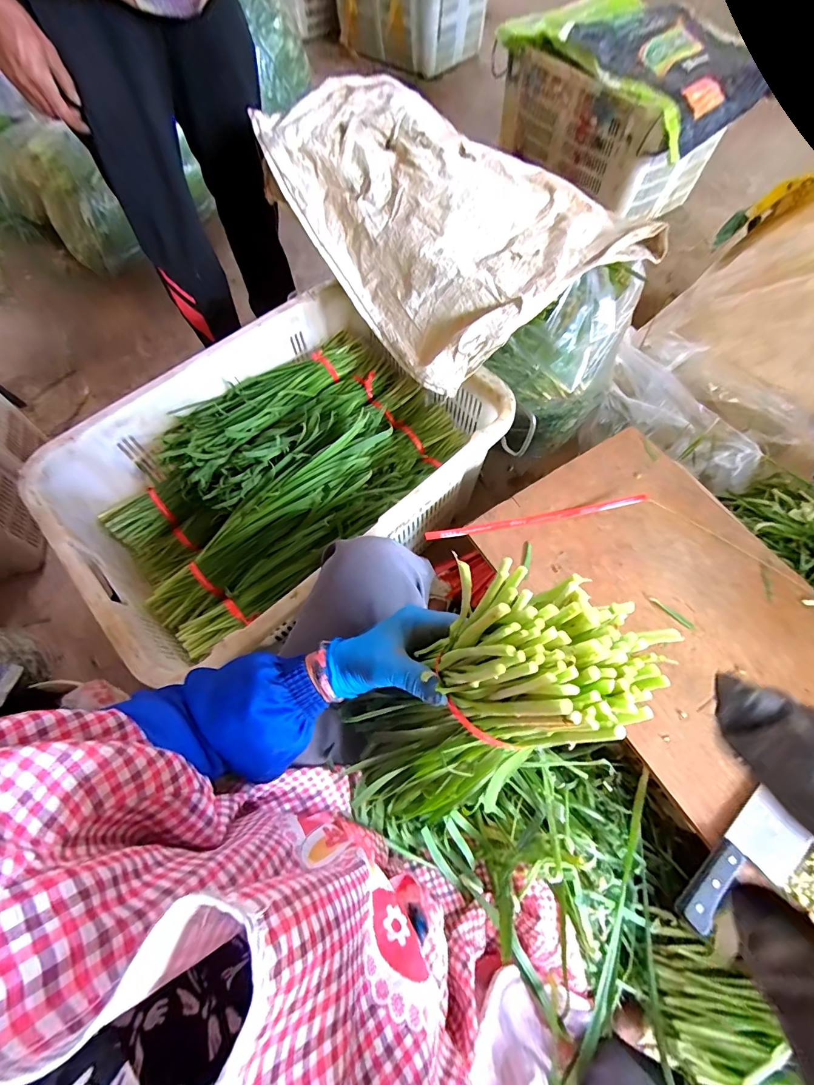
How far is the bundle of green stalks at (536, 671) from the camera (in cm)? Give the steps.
Endpoints: (350, 718), (652, 718)
Physical span ≈ 24.1 cm
Span in pixels = 652 − 350 = 302 px
Focal length ≈ 420 px
Distance from the camera = focal length × physical span / span in pixels = 420 × 24.1 / 302 = 33.5 cm
